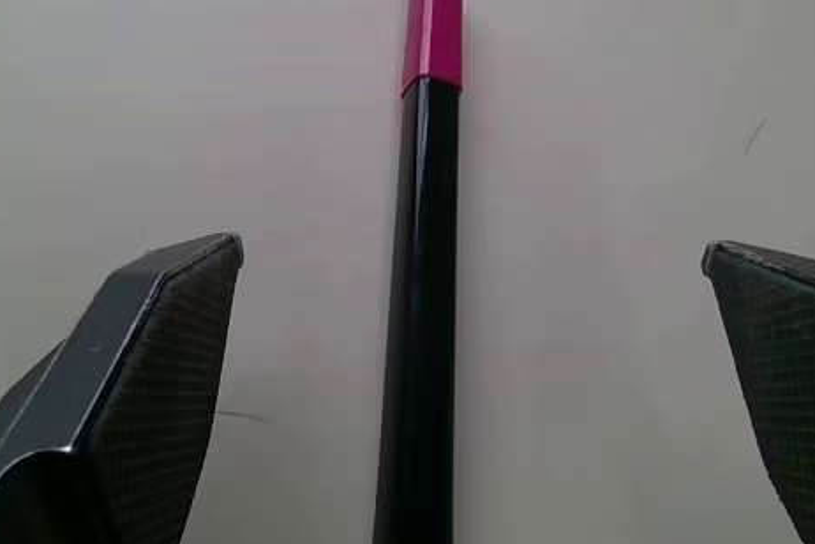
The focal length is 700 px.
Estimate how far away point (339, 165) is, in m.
0.135
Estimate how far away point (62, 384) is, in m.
0.061
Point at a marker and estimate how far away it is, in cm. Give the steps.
Location: (420, 332)
Opposite edges: (390, 301), (455, 303)
Apparent span = sqrt((455 - 390)**2 + (303 - 301)**2) = 65 px
Physical span ~ 1.1 cm
Distance = focal length * physical span / apparent span = 700 * 1.1 / 65 = 11.8 cm
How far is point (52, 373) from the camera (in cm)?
6.1
